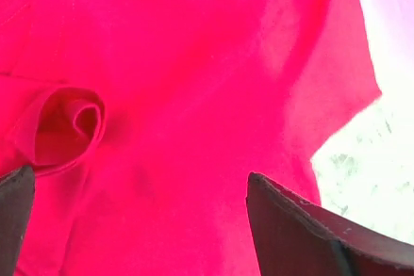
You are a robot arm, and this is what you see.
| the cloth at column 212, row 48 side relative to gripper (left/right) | Right. |
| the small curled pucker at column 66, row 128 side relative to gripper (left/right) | Left. |
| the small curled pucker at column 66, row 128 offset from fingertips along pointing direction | 5.9 centimeters. |
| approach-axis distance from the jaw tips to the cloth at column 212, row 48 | 13.5 centimeters. |
